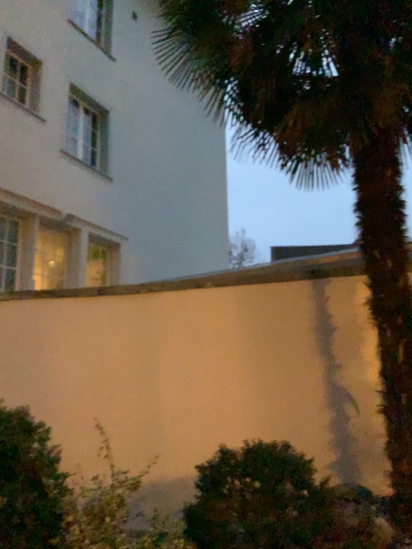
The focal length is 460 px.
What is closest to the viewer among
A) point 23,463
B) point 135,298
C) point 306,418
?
point 23,463

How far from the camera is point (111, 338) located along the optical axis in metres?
4.51

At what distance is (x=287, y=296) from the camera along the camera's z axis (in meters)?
4.13

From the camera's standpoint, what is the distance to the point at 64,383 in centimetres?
448

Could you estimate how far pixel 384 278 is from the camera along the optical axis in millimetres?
3219

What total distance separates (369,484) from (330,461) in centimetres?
32

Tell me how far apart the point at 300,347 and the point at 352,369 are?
45 cm

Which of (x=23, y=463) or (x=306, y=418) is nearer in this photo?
(x=23, y=463)

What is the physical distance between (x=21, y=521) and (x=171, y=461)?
7.06 feet

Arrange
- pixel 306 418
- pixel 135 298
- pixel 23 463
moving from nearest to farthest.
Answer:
pixel 23 463
pixel 306 418
pixel 135 298

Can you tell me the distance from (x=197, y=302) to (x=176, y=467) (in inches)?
57.2

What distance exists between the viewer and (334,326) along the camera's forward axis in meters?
3.96

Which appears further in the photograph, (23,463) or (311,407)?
(311,407)

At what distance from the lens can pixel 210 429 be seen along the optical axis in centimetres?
400

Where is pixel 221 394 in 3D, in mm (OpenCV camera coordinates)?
(141, 1119, 4086)

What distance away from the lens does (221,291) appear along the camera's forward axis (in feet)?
14.1

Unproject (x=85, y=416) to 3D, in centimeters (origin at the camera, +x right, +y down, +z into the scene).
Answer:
(-112, 138, 431)

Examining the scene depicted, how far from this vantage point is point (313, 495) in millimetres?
2367

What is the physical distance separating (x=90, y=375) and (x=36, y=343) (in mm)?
706

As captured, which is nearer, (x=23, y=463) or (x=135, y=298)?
(x=23, y=463)

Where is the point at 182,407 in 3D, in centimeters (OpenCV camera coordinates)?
(-20, 125, 414)

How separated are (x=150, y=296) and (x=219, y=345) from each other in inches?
32.9

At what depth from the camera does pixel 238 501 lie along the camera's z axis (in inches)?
93.1
